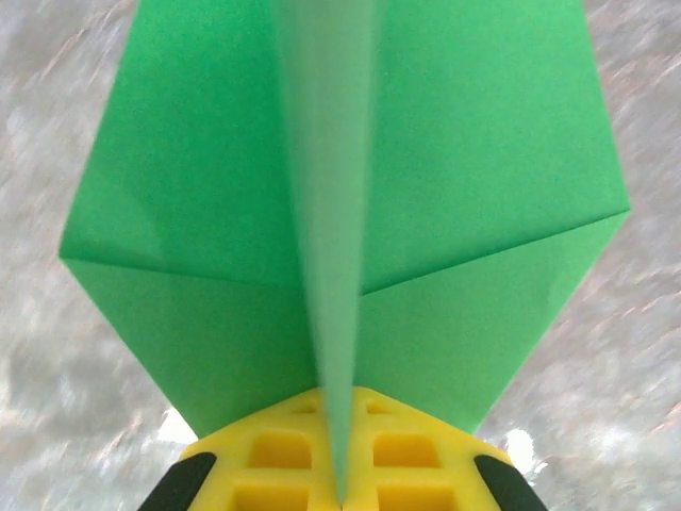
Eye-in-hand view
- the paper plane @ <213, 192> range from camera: 11.1 cm
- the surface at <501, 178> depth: 11.3 cm
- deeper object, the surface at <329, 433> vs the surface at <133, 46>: the surface at <133, 46>
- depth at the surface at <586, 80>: 12.1 cm
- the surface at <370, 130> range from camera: 11.2 cm
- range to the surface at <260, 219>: 11.1 cm
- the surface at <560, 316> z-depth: 13.7 cm
